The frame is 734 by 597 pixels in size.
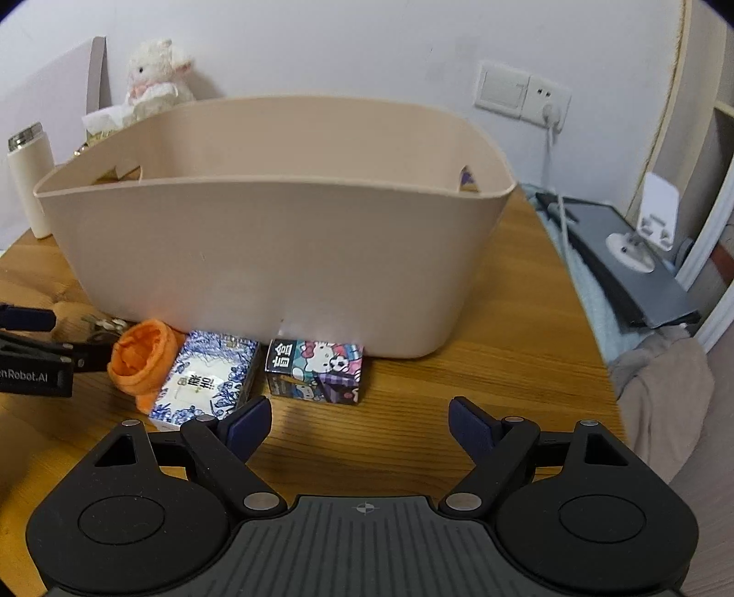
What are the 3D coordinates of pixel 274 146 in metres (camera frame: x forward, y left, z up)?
(0.293, 0.090, 0.170)

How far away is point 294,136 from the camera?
285mm

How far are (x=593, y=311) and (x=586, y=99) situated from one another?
408 millimetres

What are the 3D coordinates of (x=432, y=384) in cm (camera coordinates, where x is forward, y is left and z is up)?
(20.4, -4.0, -3.8)

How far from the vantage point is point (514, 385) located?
0.681ft

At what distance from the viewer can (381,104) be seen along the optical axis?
25.8cm

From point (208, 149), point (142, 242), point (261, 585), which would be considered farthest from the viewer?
point (208, 149)

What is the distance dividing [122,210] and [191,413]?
10.6cm

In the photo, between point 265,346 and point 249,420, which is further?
point 265,346

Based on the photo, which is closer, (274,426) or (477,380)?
(274,426)

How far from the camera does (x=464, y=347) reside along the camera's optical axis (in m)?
0.226

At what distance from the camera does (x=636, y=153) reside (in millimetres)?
470

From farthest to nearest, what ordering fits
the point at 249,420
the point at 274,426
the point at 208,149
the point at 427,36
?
the point at 427,36 > the point at 208,149 > the point at 274,426 > the point at 249,420

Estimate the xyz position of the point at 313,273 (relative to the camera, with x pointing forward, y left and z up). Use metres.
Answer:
(0.152, 0.024, 0.022)

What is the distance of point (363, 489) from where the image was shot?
157 mm

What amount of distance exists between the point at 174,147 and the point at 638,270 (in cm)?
64.1

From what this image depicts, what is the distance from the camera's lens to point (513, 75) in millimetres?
435

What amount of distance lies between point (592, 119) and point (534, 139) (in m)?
0.136

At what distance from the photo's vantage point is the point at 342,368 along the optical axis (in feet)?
0.588

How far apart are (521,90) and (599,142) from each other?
0.194 meters

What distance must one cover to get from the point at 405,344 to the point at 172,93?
23.12 inches

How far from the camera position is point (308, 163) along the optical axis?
0.303 metres
